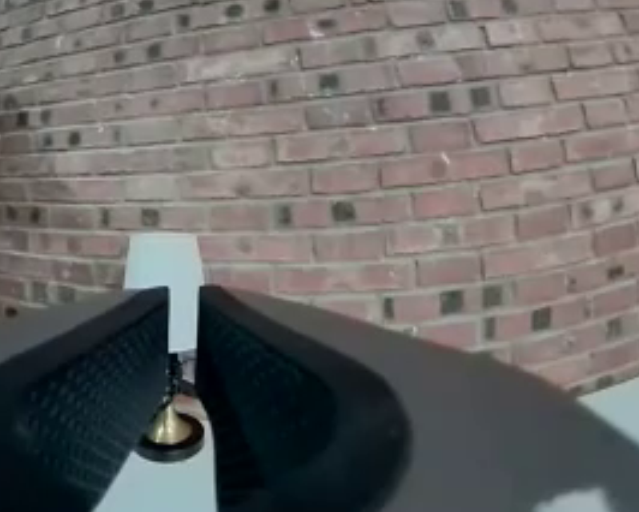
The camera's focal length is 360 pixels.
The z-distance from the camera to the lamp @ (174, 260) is 542 millimetres.
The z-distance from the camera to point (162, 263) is 536 millimetres.
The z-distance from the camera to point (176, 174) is 642 millimetres.
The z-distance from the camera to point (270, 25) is 599 millimetres.
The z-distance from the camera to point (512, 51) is 630 millimetres.
